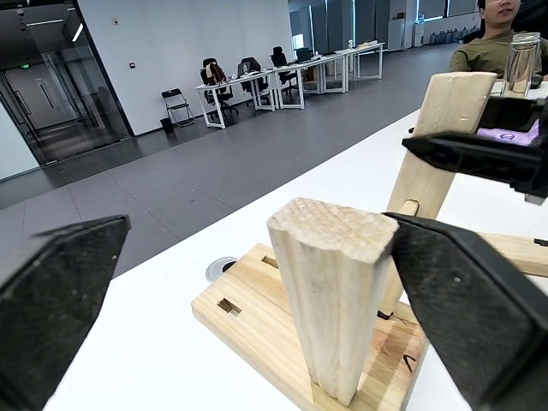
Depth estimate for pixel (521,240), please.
About 34.2 cm

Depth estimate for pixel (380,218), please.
About 9.5 cm

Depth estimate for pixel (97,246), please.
About 7.8 cm

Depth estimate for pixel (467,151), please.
About 18.2 cm

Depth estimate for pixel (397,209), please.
About 23.2 cm

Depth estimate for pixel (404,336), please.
About 24.2 cm

